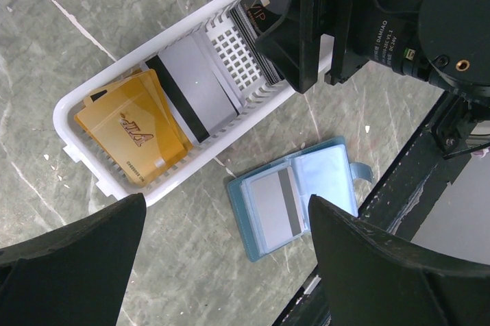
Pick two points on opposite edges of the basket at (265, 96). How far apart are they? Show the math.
True span ≈ 18.4 cm
Edge pixels: (85, 165), (251, 55)
Span in pixels = √((251 - 85)² + (165 - 55)²) = 199 px
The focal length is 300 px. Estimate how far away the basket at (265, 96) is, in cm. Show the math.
Distance from the camera = focal length · true span / span in pixels = 300 · 18.4 / 199 = 27.7 cm
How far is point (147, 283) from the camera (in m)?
0.301
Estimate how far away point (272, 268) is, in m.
0.365
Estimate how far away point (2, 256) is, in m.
0.073
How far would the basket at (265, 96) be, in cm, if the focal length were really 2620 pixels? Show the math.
Distance from the camera = focal length · true span / span in pixels = 2620 · 18.4 / 199 = 242.3 cm
